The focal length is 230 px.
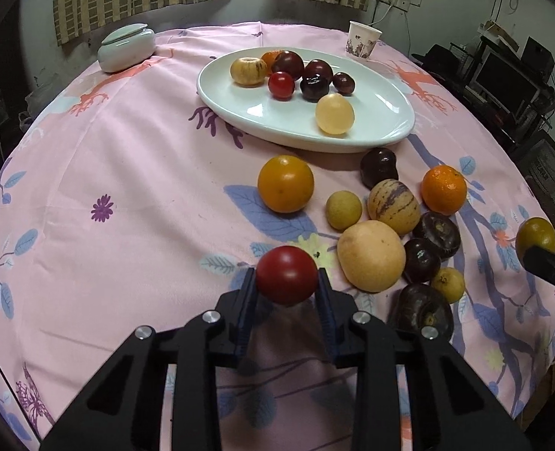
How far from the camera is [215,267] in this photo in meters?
0.135

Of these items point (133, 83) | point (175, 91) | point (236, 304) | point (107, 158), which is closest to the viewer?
point (236, 304)

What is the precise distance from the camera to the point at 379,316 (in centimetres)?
12.4

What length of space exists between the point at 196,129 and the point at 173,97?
0.087 metres

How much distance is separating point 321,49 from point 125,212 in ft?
1.573

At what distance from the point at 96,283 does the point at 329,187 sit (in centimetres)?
19.0

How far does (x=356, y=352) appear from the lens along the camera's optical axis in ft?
0.216

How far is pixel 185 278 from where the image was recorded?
131 millimetres

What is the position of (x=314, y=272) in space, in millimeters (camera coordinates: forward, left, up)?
(111, -18, -23)

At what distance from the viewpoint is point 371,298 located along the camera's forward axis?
0.131m

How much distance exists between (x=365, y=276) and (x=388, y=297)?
0.031 meters

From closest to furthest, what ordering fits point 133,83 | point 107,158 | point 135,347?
1. point 135,347
2. point 107,158
3. point 133,83

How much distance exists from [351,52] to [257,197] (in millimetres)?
430

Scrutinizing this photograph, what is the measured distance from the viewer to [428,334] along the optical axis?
0.204 ft

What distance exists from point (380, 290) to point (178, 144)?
20.4 centimetres

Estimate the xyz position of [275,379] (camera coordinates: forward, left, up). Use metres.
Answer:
(0.104, 0.002, -0.083)

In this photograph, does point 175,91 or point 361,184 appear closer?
point 361,184

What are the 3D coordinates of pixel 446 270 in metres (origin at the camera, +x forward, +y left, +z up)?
(0.127, -0.117, -0.033)

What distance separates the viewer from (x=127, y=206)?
0.153 m

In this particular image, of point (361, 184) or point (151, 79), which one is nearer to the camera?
point (361, 184)

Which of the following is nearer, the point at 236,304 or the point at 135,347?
the point at 135,347

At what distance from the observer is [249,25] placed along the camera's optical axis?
444 mm

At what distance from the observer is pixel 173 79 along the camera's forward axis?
0.256 metres
